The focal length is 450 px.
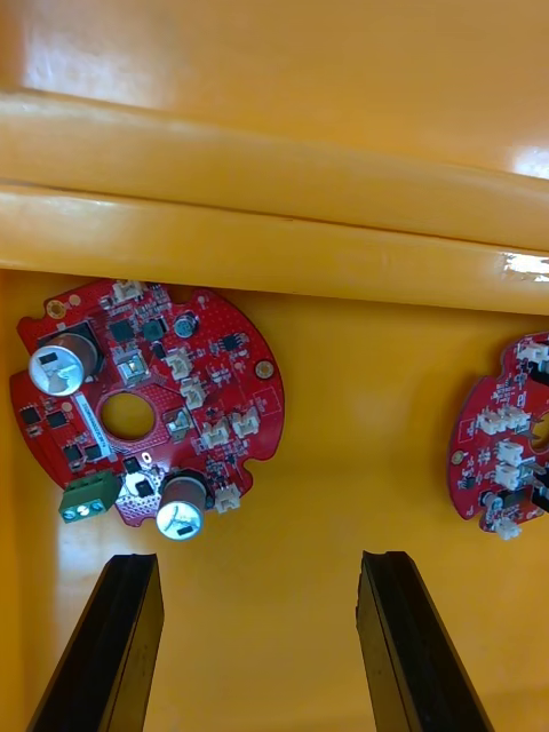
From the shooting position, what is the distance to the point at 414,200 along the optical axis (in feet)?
0.306

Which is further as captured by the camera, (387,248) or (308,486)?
(308,486)

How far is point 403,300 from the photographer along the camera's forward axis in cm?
10.1

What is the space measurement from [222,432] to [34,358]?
62mm

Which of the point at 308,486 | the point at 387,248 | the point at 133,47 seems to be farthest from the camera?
the point at 308,486

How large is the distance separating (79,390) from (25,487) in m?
0.045

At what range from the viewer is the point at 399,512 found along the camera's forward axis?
0.656 feet

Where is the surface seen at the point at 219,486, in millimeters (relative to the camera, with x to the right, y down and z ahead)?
(-16, 48, 164)

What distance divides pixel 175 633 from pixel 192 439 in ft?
0.328

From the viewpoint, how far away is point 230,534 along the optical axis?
0.184 m

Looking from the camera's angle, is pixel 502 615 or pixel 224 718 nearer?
pixel 224 718

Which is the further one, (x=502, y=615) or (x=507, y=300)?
(x=502, y=615)

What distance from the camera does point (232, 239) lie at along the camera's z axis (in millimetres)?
88

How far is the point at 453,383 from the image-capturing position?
7.30 inches

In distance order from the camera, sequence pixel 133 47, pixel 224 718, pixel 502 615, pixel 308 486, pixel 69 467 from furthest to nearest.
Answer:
pixel 502 615 → pixel 224 718 → pixel 308 486 → pixel 69 467 → pixel 133 47

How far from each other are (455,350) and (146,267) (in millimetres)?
138

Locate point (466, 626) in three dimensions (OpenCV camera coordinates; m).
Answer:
(0.106, 0.142, 0.232)

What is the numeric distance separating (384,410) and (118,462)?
10.5cm

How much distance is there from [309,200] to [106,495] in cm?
11.9

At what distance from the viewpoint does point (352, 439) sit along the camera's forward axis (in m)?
0.183

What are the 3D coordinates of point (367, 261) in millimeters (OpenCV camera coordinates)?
(22, -20, 95)

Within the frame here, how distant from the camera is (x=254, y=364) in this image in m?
0.149

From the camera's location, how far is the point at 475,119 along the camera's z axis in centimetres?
15.6
